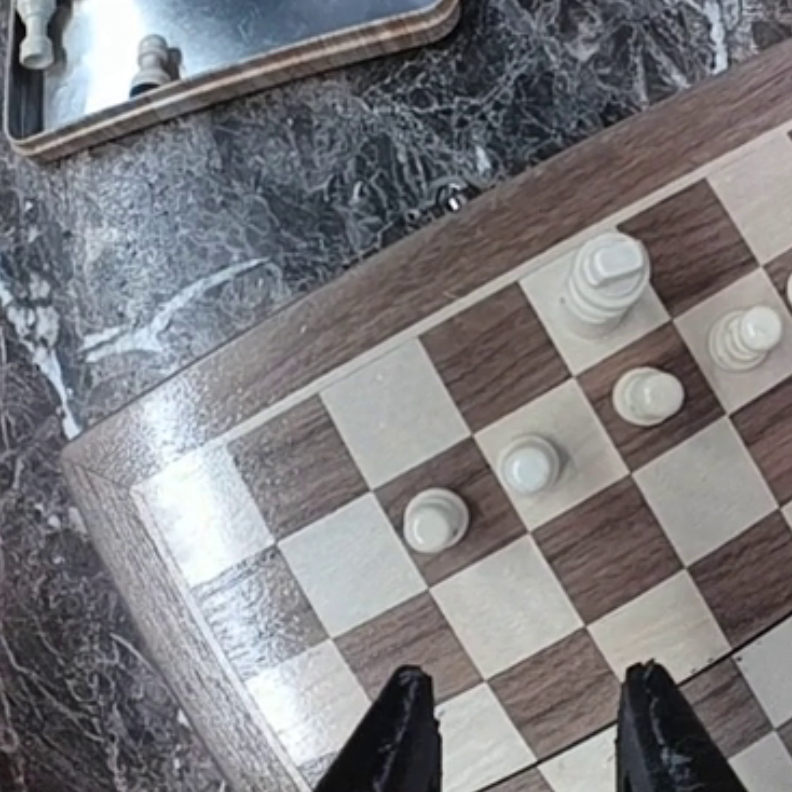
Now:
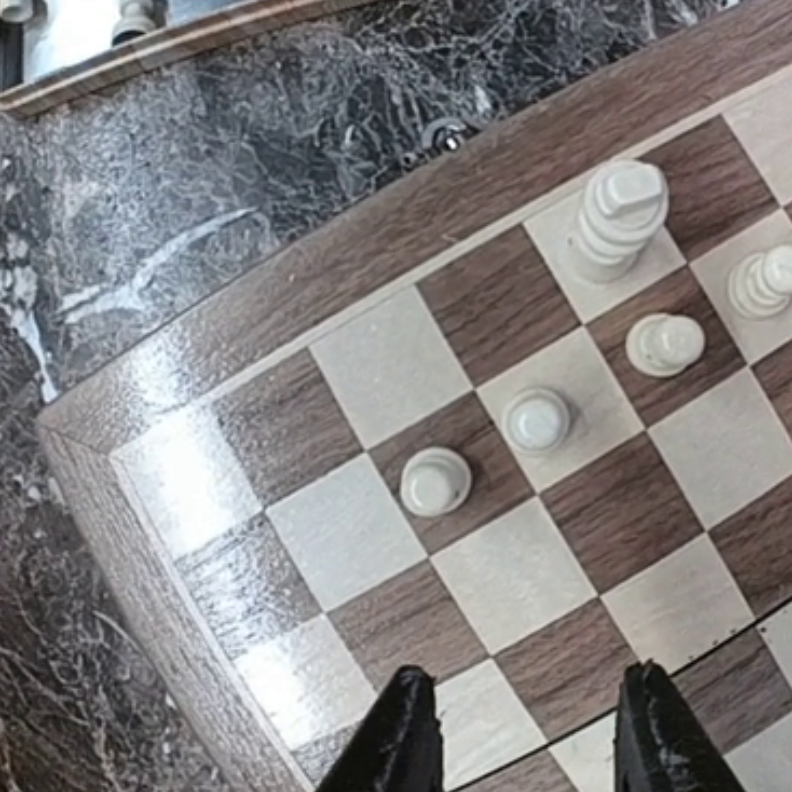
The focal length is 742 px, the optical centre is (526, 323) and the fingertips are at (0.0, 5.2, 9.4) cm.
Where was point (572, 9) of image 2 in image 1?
[569, 72]
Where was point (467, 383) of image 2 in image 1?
[465, 429]
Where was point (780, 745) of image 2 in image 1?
[755, 766]
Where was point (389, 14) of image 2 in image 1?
[395, 74]
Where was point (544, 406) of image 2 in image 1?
[536, 454]
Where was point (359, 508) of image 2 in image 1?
[364, 543]
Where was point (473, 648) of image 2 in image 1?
[469, 673]
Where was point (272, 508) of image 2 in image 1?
[284, 541]
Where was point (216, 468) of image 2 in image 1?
[231, 503]
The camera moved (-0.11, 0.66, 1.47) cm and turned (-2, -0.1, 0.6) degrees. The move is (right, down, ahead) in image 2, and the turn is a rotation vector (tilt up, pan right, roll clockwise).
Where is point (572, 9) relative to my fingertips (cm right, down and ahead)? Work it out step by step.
Same point in image 1: (569, 72)
Lens distortion: too large to triangulate
Estimated depth ≈ 21.6 cm
Right of the camera ≈ 1.4 cm
Down from the camera ≈ -9.7 cm
Offset = (right, down, depth) − fingertips = (1.4, -9.7, 21.6) − (0.0, 5.2, 9.4) = (1.4, -14.9, 12.2) cm
Would closing now pinch that exact spot? no
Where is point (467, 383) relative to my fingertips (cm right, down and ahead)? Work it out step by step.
Same point in image 1: (465, 429)
Lens distortion: small
Corrected for the turn = (465, 429) rotated by (2, 0.1, -0.6) degrees = (468, 403)
Shift in y = 403 − 383 = 20 px
Pixels from centre = 403 − 323 = 80 px
Depth = (focal length × move down − pixels from centre × move ahead) / shift = (742 × 0.66 − 80 × 1.47) / 20 = (489.72 − 117.6) / 20 = 372.12 / 20 = 18.6 cm
Right of the camera = (x − centre x) × depth / focal length = (467 − 526) × 18.6 / 742 = -1.5 cm
Down from the camera = (y − centre y) × depth / focal length = (383 − 323) × 18.6 / 742 = 1.5 cm
Offset = (right, down, depth) − fingertips = (-1.5, 1.5, 18.6) − (0.0, 5.2, 9.4) = (-1.5, -3.7, 9.2) cm
Would closing now pinch that exact spot? no
